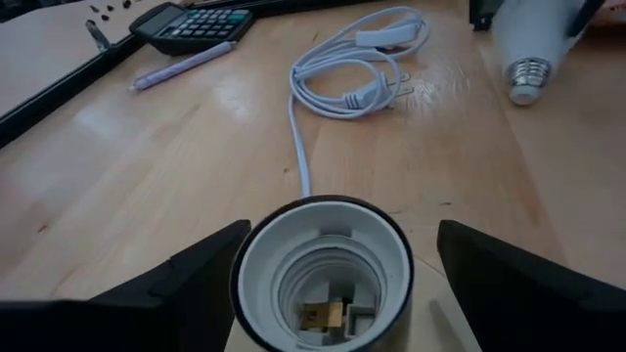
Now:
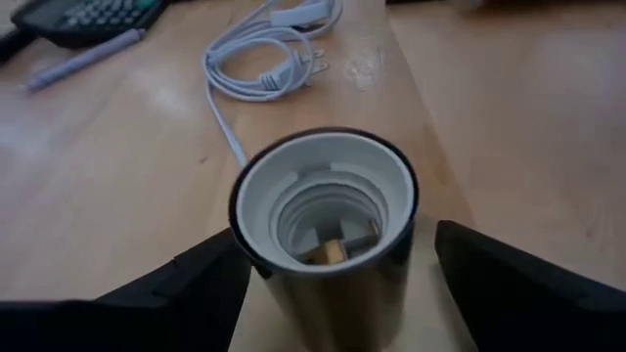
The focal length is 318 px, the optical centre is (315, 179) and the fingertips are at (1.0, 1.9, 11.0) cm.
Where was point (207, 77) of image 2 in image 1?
[292, 90]
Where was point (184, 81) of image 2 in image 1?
[268, 92]
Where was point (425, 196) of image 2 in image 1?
[511, 234]
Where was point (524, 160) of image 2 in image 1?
out of view
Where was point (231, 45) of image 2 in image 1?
[317, 63]
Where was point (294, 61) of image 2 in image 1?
[381, 82]
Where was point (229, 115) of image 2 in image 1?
[310, 129]
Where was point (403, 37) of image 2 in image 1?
[491, 65]
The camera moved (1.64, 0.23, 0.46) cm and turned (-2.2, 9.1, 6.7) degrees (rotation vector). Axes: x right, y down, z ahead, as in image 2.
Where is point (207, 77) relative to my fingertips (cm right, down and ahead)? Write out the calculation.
Same point in image 1: (292, 90)
Lens distortion: small
Without the rotation = (292, 90) rotated by (2.2, -9.1, -6.7) degrees = (228, 81)
Parallax in x = 228 − 207 = 21 px
Pixels from centre = 228 − 315 = -87 px
Depth = (focal length × move right − pixels from centre × move ahead) / parallax = (318 × 1.64 − (-87) × 0.46) / 21 = (521.52 − (-40.02)) / 21 = 561.54 / 21 = 26.7 cm
Right of the camera = (x − centre x) × depth / focal length = (207 − 315) × 26.7 / 318 = -9.1 cm
Down from the camera = (y − centre y) × depth / focal length = (77 − 179) × 26.7 / 318 = -8.6 cm
Offset = (right, down, depth) − fingertips = (-9.1, -8.6, 26.7) − (1.0, 1.9, 11.0) = (-10.1, -10.5, 15.7) cm
Would closing now pinch that exact spot? no
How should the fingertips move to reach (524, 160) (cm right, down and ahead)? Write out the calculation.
Same point in image 1: out of view, so can't triangulate
Depth by eye ≈ 16.0 cm
Right of the camera ≈ 10.7 cm
Down from the camera ≈ -0.9 cm
Offset = (right, down, depth) − fingertips = (10.7, -0.9, 16.0) − (1.0, 1.9, 11.0) = (9.7, -2.8, 5.0) cm
Would closing now pinch that exact spot? no
